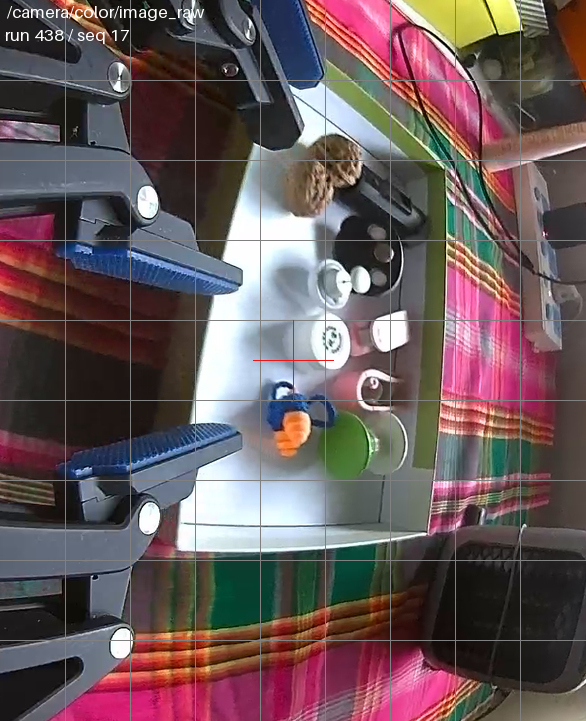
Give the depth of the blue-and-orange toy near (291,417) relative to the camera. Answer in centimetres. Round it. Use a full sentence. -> The z-distance from the camera to the blue-and-orange toy near (291,417) is 18 centimetres.
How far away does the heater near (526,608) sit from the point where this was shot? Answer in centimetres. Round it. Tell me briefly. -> The heater near (526,608) is at a depth of 21 centimetres.
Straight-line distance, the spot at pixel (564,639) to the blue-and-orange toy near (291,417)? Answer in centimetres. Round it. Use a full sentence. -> The spot at pixel (564,639) and the blue-and-orange toy near (291,417) are 22 centimetres apart.
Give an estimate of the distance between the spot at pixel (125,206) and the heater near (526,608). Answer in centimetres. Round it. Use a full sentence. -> A string stretched from the spot at pixel (125,206) to the heater near (526,608) would measure 29 centimetres.
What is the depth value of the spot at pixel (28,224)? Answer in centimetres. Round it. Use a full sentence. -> The spot at pixel (28,224) is at a depth of 13 centimetres.
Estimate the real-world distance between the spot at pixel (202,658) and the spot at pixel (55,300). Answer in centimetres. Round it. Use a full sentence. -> The distance separating the spot at pixel (202,658) and the spot at pixel (55,300) is roughly 16 centimetres.
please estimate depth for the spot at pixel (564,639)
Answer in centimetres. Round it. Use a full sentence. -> The z-distance from the camera to the spot at pixel (564,639) is 18 centimetres.
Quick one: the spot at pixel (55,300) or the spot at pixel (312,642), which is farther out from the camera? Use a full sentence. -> Of the spot at pixel (312,642) and the spot at pixel (55,300), the one with the larger depth is the spot at pixel (312,642).
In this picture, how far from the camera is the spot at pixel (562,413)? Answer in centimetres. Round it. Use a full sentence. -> The range from the camera to the spot at pixel (562,413) is 50 centimetres.
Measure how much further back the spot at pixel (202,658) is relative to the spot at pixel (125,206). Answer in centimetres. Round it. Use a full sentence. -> Subtracting the depth of the spot at pixel (125,206) from that of the spot at pixel (202,658) gives 8 centimetres.
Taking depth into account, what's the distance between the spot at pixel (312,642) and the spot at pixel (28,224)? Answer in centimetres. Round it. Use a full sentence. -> A string stretched from the spot at pixel (312,642) to the spot at pixel (28,224) would measure 24 centimetres.
